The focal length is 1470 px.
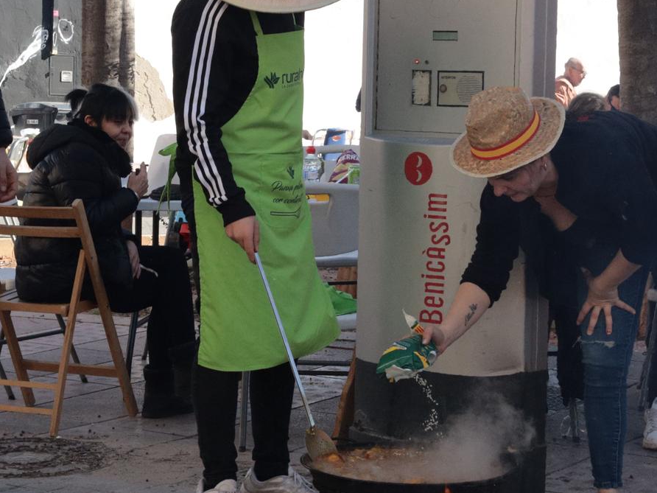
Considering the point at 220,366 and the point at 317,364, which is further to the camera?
the point at 317,364

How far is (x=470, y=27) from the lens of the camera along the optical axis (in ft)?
16.6

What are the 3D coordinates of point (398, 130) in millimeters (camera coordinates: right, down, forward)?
(251, -413, 5239)

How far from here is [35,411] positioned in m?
6.33

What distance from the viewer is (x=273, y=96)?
478 cm

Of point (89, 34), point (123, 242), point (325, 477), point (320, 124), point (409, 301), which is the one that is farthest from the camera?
point (320, 124)

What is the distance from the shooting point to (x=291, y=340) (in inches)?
191

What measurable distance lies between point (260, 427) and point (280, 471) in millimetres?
164

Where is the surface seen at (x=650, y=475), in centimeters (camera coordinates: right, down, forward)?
(125, 89, 582)

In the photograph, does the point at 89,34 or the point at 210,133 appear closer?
the point at 210,133

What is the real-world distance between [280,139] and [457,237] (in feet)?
2.40

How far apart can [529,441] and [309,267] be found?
0.94 meters

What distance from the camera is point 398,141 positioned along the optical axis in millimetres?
5171

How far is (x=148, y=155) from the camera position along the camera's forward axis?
70.1 feet

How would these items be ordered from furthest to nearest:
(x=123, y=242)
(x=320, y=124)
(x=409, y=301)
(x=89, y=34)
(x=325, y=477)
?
(x=320, y=124)
(x=89, y=34)
(x=123, y=242)
(x=409, y=301)
(x=325, y=477)

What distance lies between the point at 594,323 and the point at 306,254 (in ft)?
3.17

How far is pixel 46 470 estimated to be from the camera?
5.74 m

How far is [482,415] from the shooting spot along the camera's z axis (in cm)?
506

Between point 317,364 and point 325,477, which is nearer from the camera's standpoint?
point 325,477

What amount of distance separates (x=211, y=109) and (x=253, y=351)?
797 mm

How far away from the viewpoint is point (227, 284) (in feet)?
15.6

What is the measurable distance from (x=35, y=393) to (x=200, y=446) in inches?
102

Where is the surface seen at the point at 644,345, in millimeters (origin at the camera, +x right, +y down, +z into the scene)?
(1810, 567, 8550)
